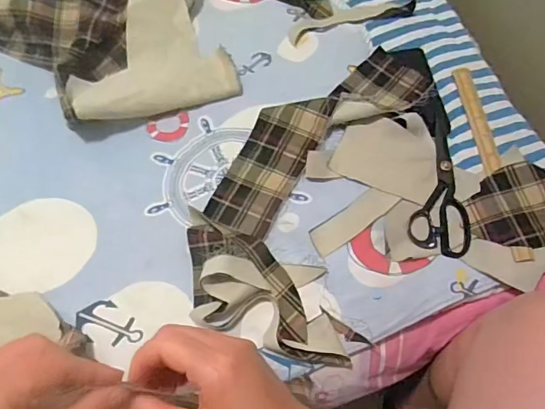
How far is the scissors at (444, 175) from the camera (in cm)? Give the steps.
Edge pixels: (435, 89), (435, 249)
True span across the view ≈ 23.1 cm
Span in pixels = 249 - 89 = 160 px
Focal length ≈ 450 px
Depth = focal length · true span / span in pixels = 450 · 23.1 / 160 = 65.0 cm
